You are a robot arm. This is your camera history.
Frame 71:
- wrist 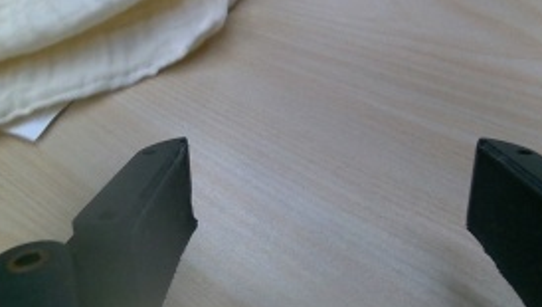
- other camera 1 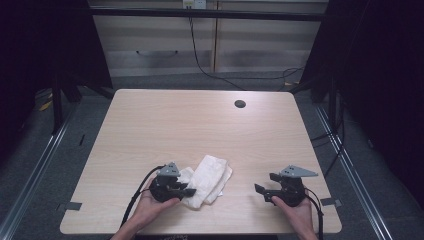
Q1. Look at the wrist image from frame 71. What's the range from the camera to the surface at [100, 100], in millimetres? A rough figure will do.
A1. 183 mm

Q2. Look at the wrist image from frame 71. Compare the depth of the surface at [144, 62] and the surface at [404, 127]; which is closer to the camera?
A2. the surface at [404, 127]

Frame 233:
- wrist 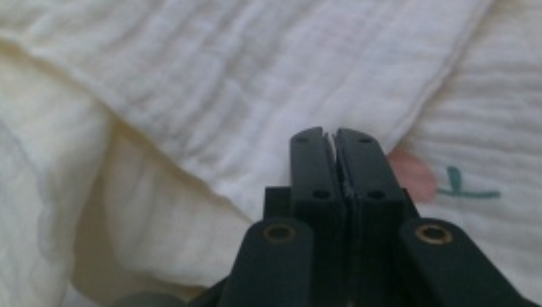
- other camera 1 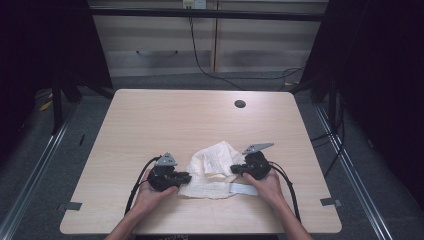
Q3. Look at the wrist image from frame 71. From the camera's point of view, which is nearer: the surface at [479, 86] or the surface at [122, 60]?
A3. the surface at [479, 86]

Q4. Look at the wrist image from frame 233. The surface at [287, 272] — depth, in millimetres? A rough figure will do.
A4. 62 mm

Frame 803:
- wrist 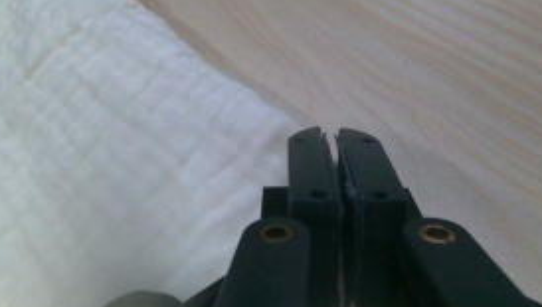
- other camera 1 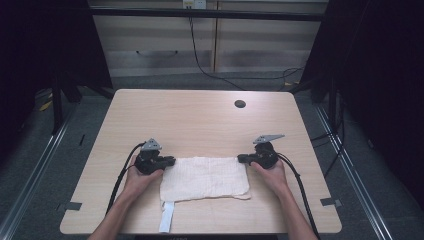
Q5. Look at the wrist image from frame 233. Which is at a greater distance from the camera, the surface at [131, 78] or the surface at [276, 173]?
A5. the surface at [131, 78]

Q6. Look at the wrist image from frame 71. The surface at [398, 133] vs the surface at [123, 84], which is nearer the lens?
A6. the surface at [398, 133]

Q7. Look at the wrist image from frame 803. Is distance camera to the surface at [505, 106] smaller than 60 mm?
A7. no

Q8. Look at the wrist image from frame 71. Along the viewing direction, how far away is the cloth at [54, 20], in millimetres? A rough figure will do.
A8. 177 mm

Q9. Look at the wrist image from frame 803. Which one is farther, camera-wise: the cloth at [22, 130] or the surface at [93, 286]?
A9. the cloth at [22, 130]

